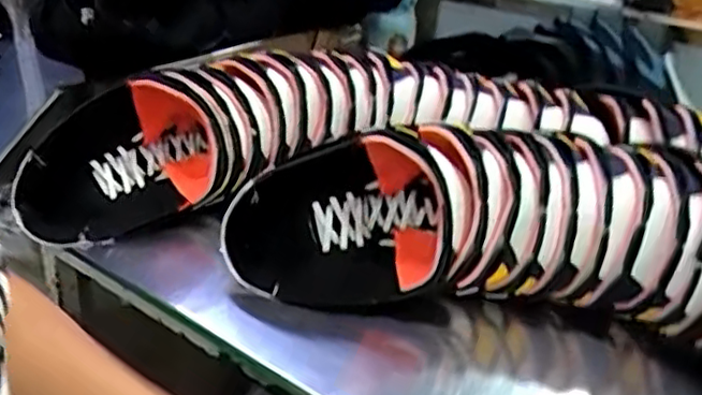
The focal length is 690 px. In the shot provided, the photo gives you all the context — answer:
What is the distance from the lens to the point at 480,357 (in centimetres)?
63.1

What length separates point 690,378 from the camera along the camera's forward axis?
0.579 m

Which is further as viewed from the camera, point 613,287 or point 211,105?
point 211,105

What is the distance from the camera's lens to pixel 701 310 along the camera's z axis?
0.561 m

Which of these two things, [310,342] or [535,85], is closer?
[310,342]

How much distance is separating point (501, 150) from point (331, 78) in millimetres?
271

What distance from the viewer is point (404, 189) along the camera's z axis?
2.202ft

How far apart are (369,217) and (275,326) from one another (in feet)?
0.498

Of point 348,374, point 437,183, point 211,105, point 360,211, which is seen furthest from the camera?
point 211,105

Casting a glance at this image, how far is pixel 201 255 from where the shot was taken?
731mm

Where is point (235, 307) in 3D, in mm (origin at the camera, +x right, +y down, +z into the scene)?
(-104, 99, 626)

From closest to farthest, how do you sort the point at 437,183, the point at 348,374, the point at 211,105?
the point at 348,374 < the point at 437,183 < the point at 211,105

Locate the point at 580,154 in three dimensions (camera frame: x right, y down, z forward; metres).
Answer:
(0.207, -0.039, 0.627)

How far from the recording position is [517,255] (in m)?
0.609

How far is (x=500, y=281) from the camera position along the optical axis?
61.2 cm

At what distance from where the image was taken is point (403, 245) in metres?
0.653

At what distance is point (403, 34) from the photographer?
1.141 metres

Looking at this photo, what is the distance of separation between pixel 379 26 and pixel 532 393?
0.705 metres

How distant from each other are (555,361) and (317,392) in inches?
9.12

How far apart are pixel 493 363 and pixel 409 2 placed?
0.708 meters

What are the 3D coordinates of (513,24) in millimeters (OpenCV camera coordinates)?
(264, -281, 1127)

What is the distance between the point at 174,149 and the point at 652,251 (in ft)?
1.732

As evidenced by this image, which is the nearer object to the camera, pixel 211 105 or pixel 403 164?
pixel 403 164
